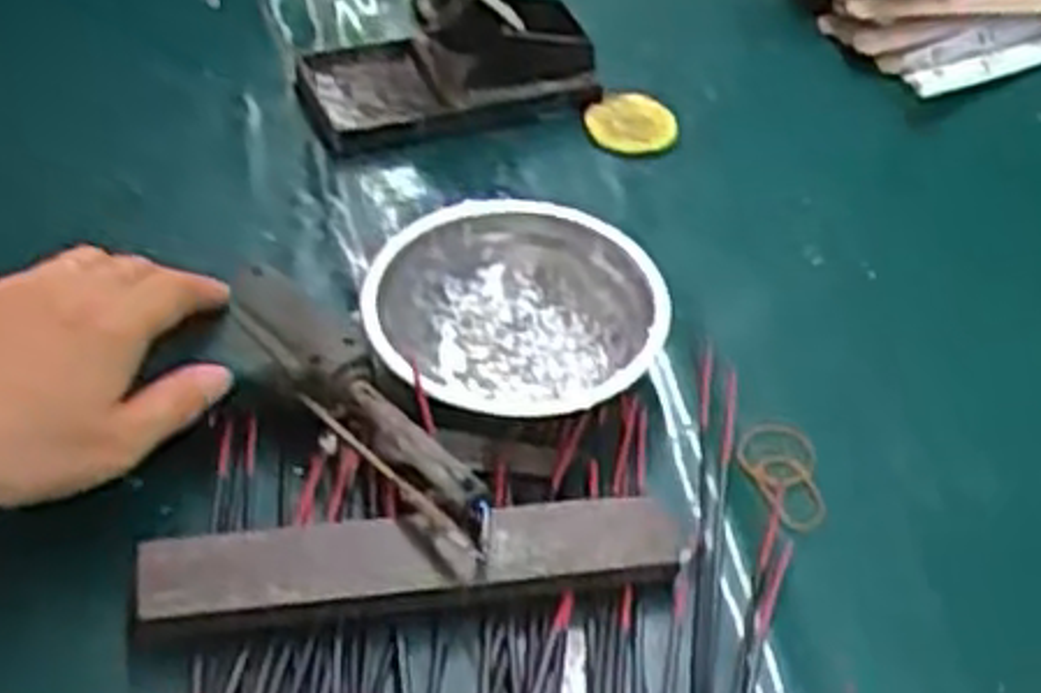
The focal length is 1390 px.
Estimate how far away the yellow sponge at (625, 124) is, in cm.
73.9
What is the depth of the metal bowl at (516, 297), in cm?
61.2
